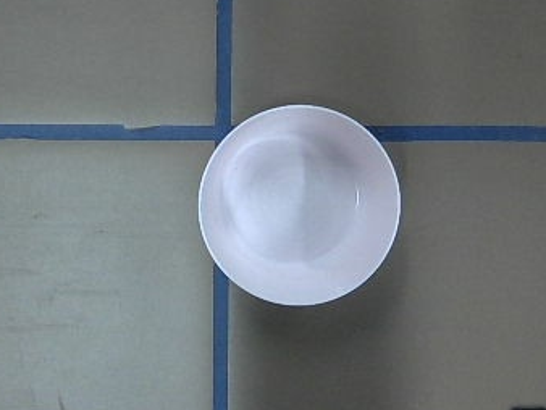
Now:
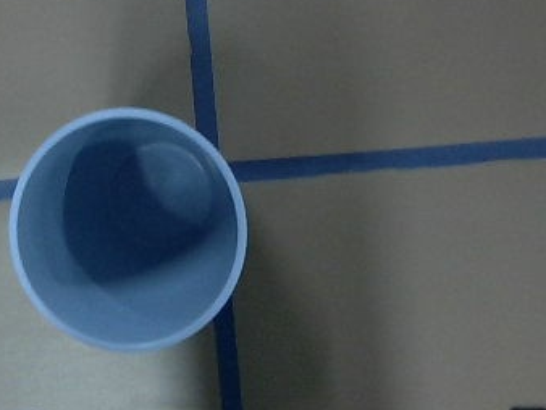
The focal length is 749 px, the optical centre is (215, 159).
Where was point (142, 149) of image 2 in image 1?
out of view
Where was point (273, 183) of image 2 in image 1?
out of view
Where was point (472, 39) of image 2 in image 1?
out of view
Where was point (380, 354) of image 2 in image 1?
out of view
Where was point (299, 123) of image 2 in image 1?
out of view
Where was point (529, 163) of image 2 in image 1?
out of view
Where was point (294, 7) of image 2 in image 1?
out of view
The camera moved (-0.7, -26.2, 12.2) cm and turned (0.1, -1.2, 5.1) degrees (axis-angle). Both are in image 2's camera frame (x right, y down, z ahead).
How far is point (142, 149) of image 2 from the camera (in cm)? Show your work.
Same point in image 1: out of view, so can't triangulate
Depth by eye: about 34.4 cm
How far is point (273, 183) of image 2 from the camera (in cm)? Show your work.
Same point in image 1: out of view, so can't triangulate
Depth by eye: about 34.6 cm
